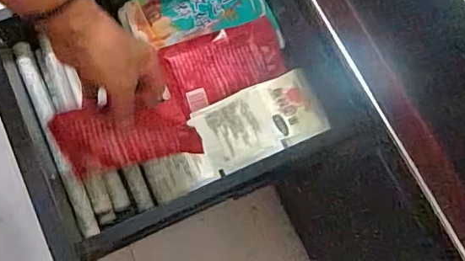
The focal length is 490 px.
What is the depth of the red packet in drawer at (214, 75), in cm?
53.9
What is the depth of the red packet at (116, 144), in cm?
45.0
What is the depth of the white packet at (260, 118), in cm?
49.1
